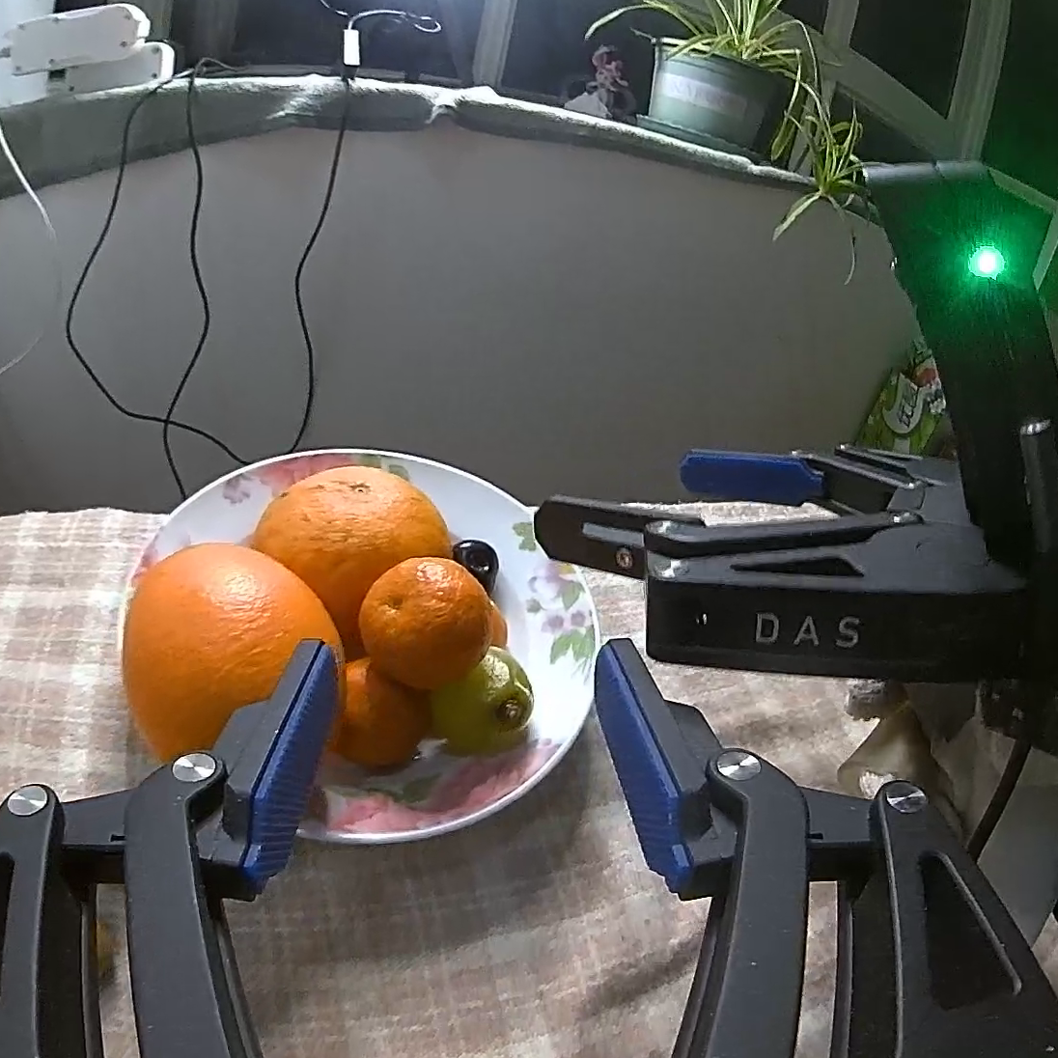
How wide does the small orange at <427, 622> measure?
I'd put it at 1.5 inches.
Estimate, in the real 3D scene, the distance from the floral plate at <437, 795> to the potted plant at <732, 81>.
About 25.5 inches, straight-line.
